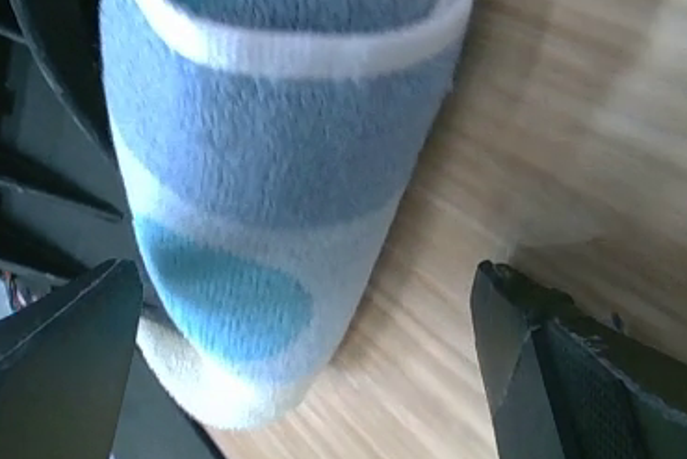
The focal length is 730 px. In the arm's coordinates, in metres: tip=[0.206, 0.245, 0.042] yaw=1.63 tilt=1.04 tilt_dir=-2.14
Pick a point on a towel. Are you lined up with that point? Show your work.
Towel: at (286, 2)
Going straight down, the gripper lands at: (329, 275)
Gap right in the picture ~ 0.015 m (measured parallel to the ground, though from here the point appears left of the landing spot)
Gap up in the picture ~ 0.057 m
Picture right, in the arm's axes = (cos(yaw), sin(yaw)) = (cos(1.63), sin(1.63)) = (-0.059, 0.998)
Picture up, in the arm's axes = (-sin(yaw), cos(yaw)) = (-0.998, -0.059)
Move = gap right * picture right + gap up * picture up = 0.015 * (-0.059, 0.998) + 0.057 * (-0.998, -0.059) = (-0.058, 0.012) m
Goal = tip + move = (0.206, 0.245) + (-0.058, 0.012) = (0.148, 0.257) m
Distance to move = sqrt((-0.058)**2 + 0.012**2) = 0.059 m
Lined up (within 0.02 m)? 0.059 >= 0.02, so no
